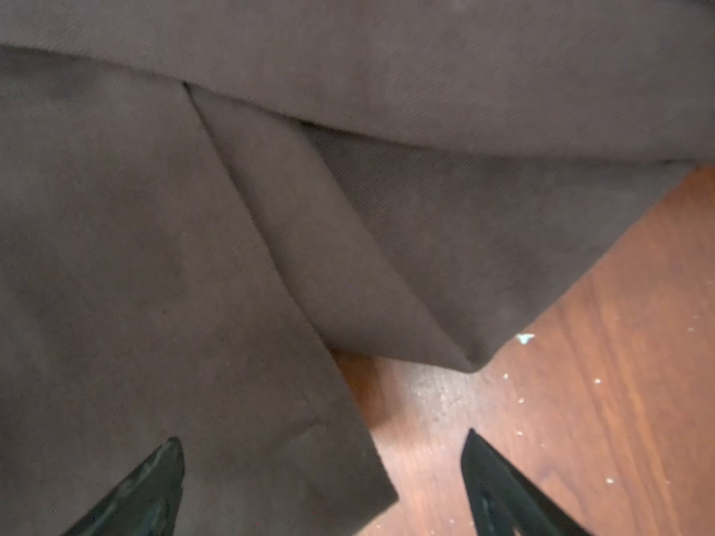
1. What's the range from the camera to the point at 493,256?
Close to 13.8cm.
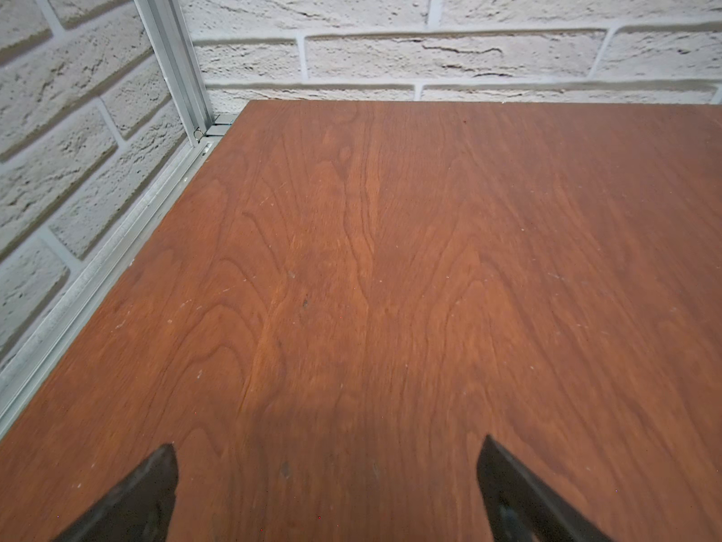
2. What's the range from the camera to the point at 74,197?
Close to 25.0cm.
